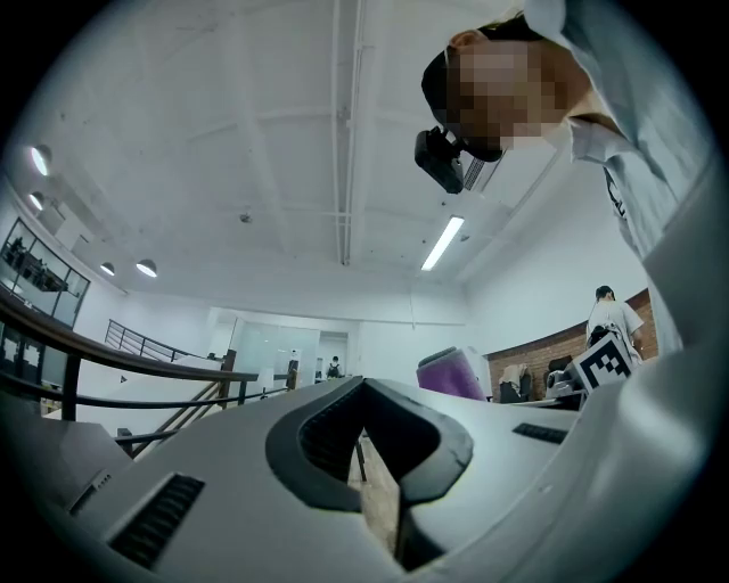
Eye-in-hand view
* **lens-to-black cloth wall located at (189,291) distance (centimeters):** Not in this picture.
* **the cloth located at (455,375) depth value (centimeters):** 17
